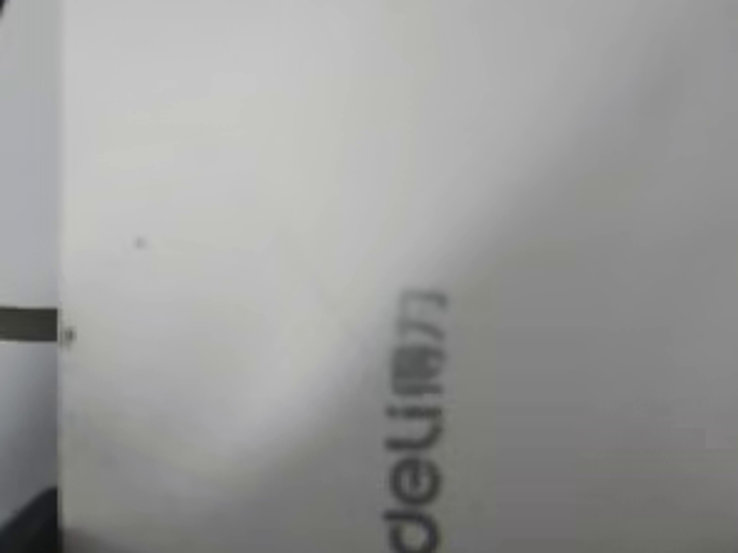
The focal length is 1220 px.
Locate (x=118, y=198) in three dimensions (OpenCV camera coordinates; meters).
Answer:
(-0.020, -0.006, 0.098)

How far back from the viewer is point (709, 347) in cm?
9.8

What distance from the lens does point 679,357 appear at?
9.8 cm

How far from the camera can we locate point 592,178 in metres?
0.10

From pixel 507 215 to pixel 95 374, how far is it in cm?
3.6

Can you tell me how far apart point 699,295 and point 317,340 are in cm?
3.1

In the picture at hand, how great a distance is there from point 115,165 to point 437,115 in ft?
0.09

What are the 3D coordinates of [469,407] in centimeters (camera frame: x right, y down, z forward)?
(0.8, 1.1, 9.8)

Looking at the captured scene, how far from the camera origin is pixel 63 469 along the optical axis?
0.10 metres

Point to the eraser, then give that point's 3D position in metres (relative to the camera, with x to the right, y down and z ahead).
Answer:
[420,354], at (0.004, 0.006, 0.098)

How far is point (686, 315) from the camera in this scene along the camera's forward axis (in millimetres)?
98

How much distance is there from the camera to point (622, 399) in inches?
3.86

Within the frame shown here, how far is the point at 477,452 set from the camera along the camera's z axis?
98 millimetres

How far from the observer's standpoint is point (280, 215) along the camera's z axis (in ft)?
0.32
